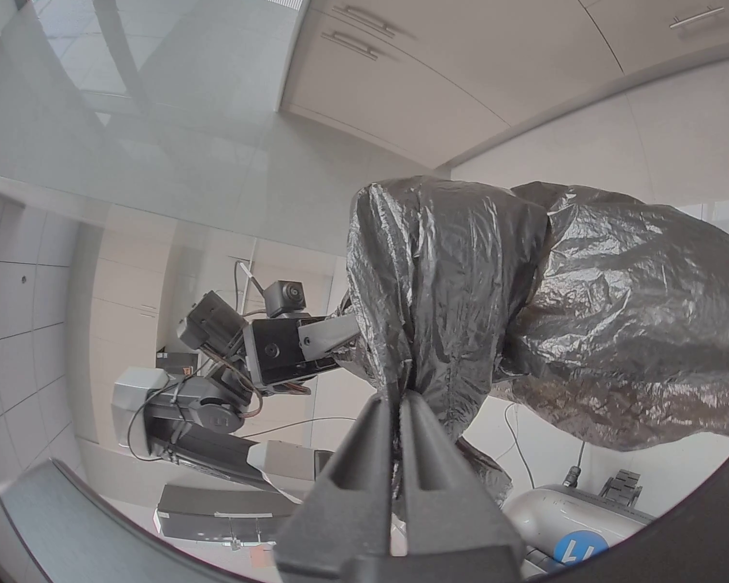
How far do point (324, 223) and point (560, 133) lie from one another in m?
0.834

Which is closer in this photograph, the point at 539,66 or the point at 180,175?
the point at 539,66

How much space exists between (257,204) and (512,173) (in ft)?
2.829

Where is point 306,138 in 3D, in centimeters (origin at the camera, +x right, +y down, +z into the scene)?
(-21.5, -52.5, 76.7)

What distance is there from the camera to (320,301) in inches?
92.60

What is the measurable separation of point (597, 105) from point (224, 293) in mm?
2848

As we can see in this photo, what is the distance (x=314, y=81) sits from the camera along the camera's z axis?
1.910ft

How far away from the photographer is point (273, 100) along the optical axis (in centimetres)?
70.7

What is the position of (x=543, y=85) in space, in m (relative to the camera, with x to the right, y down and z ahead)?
(0.449, -0.520, 0.403)

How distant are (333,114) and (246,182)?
14.57 inches

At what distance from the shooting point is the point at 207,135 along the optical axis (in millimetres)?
640

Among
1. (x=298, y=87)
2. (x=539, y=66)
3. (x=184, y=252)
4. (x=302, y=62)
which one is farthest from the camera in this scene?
(x=184, y=252)

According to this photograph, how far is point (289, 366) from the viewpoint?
0.195 meters

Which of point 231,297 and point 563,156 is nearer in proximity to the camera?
point 563,156

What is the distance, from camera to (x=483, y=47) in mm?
362

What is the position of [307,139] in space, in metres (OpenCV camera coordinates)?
(-0.212, -0.522, 0.769)

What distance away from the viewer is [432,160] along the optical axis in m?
0.911

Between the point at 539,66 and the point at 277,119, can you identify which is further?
the point at 277,119

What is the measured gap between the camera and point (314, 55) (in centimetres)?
48.1

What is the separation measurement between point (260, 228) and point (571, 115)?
104.6 cm

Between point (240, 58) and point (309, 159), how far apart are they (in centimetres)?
49.6

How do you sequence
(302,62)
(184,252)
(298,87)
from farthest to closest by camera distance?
(184,252) → (298,87) → (302,62)

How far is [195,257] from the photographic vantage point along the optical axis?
2.220 m
